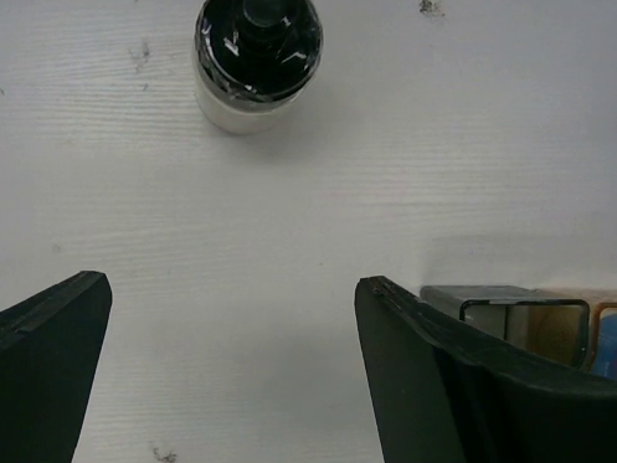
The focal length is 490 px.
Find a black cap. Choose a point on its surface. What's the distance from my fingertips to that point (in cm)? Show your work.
Where the fingertips would meet: at (230, 283), depth ≈ 14.9 cm
Black cap: at (257, 47), depth ≈ 19.8 cm
Ahead = object depth − fingertip depth = 19.8 − 14.9 = 4.9 cm
Right of the fingertips ≈ 0.9 cm
Down from the fingertips ≈ -9.1 cm
Distance = √(ahead² + right² + down²) = √(4.9² + 0.9² + (-9.1)²) = 10.4 cm
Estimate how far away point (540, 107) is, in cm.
33.7
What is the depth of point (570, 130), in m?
0.34
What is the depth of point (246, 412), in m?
0.33
